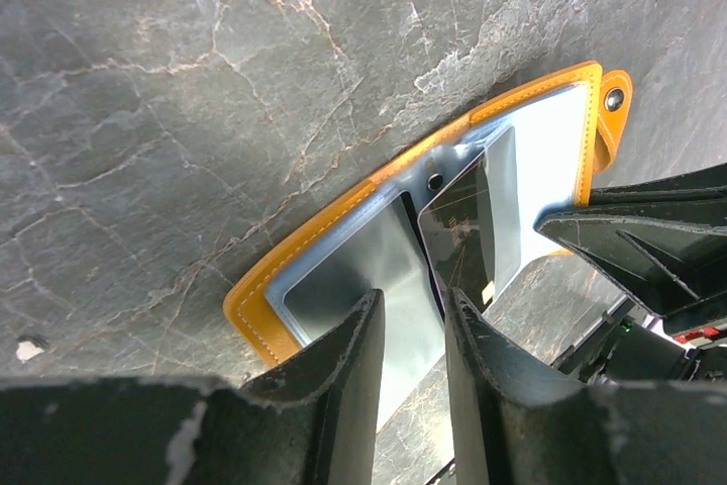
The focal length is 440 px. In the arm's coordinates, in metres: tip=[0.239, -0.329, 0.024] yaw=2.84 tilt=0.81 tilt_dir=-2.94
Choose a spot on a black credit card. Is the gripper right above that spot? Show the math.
Black credit card: at (456, 229)
Going straight down, the gripper lands at: (388, 283)
Gap right in the image ≈ 0.032 m
Gap up in the image ≈ 0.011 m
Image right, in the arm's axes = (cos(yaw), sin(yaw)) = (cos(2.84), sin(2.84)) = (-0.955, 0.297)
Image up, in the arm's axes = (-sin(yaw), cos(yaw)) = (-0.297, -0.955)
Move = gap right * image right + gap up * image up = 0.032 * (-0.955, 0.297) + 0.011 * (-0.297, -0.955) = (-0.034, -0.001) m
New position = tip + move = (0.239, -0.329) + (-0.034, -0.001) = (0.205, -0.330) m
Distance to move = sqrt((-0.034)^2 + (-0.001)^2) = 0.034 m
Lined up (within 0.02 m)? 0.034 >= 0.02, so no
